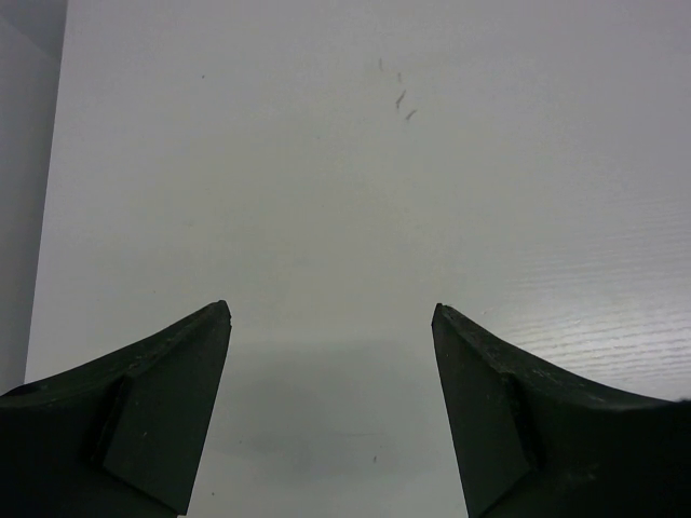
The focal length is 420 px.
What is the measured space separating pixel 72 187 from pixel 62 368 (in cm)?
17.2

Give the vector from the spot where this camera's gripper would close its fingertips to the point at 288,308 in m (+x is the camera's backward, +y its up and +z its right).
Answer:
(-0.178, -0.019, -0.040)

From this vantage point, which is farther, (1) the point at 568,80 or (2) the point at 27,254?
(2) the point at 27,254

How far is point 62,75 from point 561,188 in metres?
0.505

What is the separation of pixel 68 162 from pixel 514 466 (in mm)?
478

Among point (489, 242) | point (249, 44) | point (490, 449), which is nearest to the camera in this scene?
point (490, 449)

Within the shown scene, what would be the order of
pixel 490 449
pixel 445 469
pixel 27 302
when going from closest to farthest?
1. pixel 490 449
2. pixel 445 469
3. pixel 27 302

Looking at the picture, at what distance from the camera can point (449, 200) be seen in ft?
1.046

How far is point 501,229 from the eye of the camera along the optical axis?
0.305m

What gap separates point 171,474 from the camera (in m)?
0.101

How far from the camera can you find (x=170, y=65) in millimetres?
416

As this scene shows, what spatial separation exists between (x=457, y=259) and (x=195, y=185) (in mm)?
234

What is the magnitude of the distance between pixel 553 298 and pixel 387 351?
11.9 cm

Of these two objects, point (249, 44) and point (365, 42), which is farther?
point (249, 44)

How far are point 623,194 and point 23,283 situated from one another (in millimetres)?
583

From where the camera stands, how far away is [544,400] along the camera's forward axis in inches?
2.66

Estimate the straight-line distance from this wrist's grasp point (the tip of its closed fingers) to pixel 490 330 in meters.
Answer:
0.178

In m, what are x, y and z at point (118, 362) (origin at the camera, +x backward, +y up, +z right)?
(-0.090, -0.022, -0.050)

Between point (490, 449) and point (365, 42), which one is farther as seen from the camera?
point (365, 42)

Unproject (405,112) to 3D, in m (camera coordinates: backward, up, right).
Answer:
(-0.344, 0.120, 0.046)

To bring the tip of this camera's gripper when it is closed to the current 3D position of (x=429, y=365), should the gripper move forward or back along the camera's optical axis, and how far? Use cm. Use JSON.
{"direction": "forward", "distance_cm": 14.4}

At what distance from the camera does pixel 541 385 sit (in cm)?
7.7

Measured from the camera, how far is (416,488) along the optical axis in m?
0.277

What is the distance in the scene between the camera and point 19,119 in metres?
0.491

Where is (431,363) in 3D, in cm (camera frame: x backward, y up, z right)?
(-29.4, -7.2, 5.7)

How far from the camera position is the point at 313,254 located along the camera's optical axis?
333 millimetres

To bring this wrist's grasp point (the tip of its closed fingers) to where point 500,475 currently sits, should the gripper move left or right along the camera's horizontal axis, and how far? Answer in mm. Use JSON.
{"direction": "right", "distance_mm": 38}
